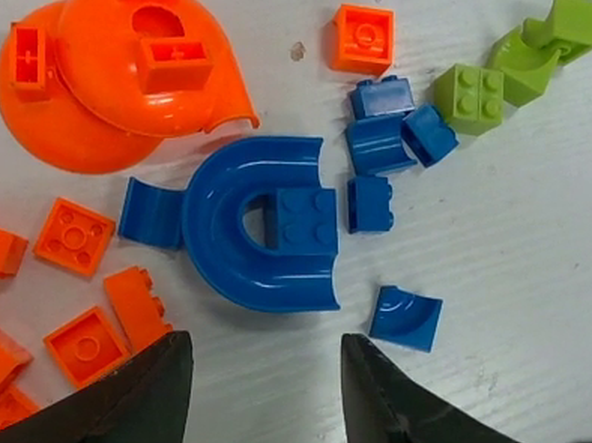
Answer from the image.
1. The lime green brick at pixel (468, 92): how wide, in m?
Approximately 0.019 metres
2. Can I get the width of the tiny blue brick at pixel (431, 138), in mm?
Approximately 12 millimetres
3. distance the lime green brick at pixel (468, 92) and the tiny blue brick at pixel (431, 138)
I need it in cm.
Approximately 1.7 centimetres
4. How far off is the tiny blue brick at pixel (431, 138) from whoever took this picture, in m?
Approximately 0.170 metres
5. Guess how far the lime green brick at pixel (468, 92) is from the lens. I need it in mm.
Approximately 169 millimetres
